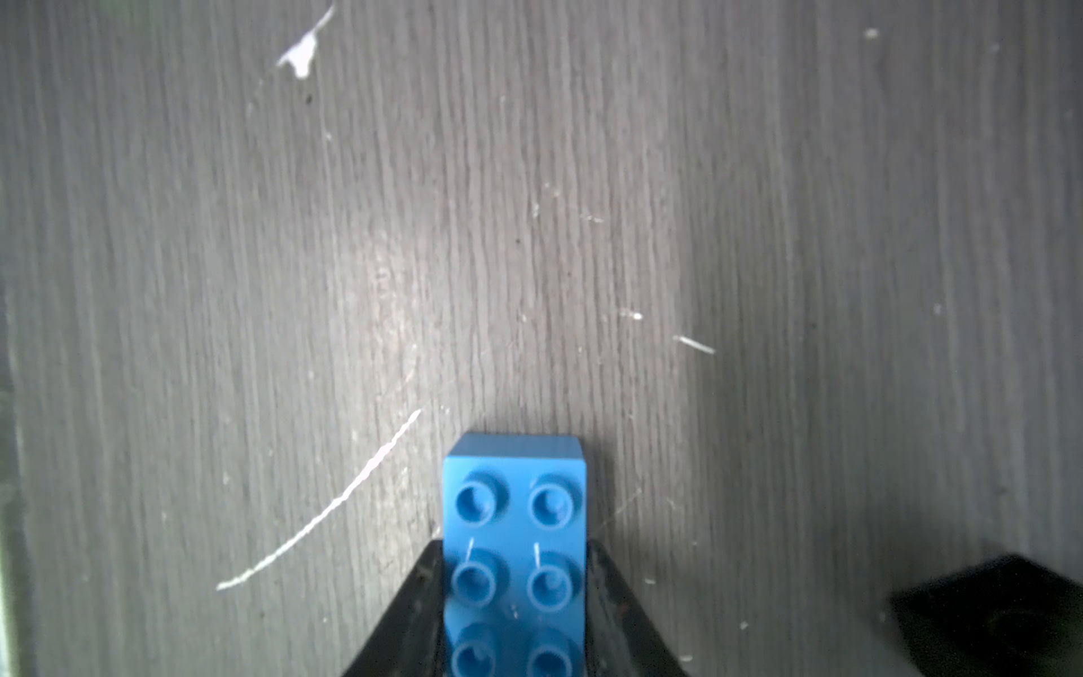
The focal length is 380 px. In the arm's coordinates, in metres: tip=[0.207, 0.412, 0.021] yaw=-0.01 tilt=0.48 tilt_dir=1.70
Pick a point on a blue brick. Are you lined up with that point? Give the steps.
Blue brick: at (513, 478)
Where the gripper would land: (524, 557)
Offset right in the image ≈ -0.002 m
Offset up in the image ≈ 0.022 m
Image right, in the arm's axes = (cos(yaw), sin(yaw)) = (cos(-0.01), sin(-0.01)) = (1.000, -0.010)
Image up, in the arm's axes = (-sin(yaw), cos(yaw)) = (0.010, 1.000)
Move = offset right · image right + offset up · image up = -0.002 · (1.000, -0.010) + 0.022 · (0.010, 1.000) = (-0.002, 0.022) m
New position = tip + move = (0.207, 0.412) + (-0.002, 0.022) = (0.205, 0.434) m
Length of the move = √((-0.002)² + 0.022²) = 0.022 m
Lined up (within 0.02 m)? 0.022 ≥ 0.02, so no
